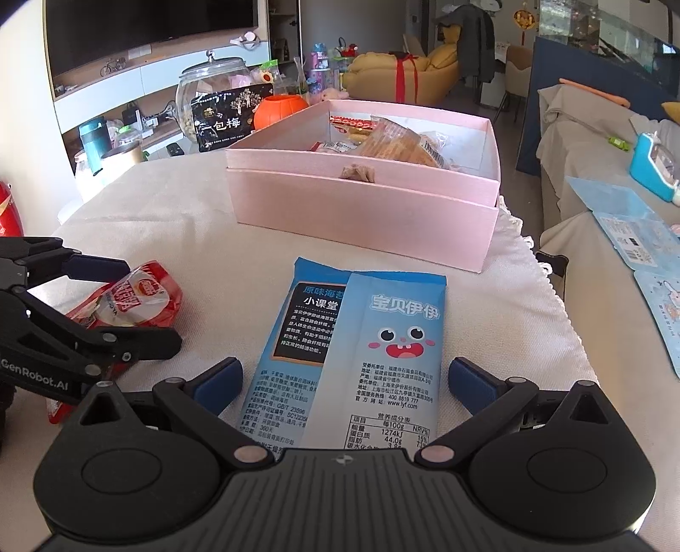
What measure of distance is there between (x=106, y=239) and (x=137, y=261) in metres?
0.079

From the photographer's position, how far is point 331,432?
4.57 inches

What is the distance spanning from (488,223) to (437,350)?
3.34 inches

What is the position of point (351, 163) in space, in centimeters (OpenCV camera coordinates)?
(0.4, -7.4, 18.4)

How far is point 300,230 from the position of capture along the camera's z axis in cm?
23.1

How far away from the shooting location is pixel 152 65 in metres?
1.308

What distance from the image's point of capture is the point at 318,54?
2.759 meters

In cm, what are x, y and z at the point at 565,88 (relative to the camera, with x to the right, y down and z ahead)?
(111.4, -98.9, 106.8)

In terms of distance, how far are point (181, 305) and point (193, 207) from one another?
13.8 cm

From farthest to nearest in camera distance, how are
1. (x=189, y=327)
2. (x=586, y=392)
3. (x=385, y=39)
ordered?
(x=385, y=39) > (x=189, y=327) > (x=586, y=392)

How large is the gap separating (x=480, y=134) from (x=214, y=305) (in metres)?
0.312

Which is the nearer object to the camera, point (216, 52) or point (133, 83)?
point (133, 83)

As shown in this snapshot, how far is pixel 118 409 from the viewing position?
0.210 feet

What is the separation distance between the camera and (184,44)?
1462 millimetres

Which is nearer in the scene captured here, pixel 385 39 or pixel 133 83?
pixel 133 83

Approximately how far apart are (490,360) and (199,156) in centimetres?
43.9

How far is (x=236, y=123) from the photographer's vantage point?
0.766m

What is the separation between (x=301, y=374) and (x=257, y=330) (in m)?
0.047

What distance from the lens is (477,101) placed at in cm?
327.9

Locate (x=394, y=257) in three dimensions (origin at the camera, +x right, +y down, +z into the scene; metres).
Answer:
(0.034, -0.018, 0.213)

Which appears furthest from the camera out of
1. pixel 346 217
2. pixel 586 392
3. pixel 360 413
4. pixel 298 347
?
pixel 346 217

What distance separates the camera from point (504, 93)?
2.948 metres
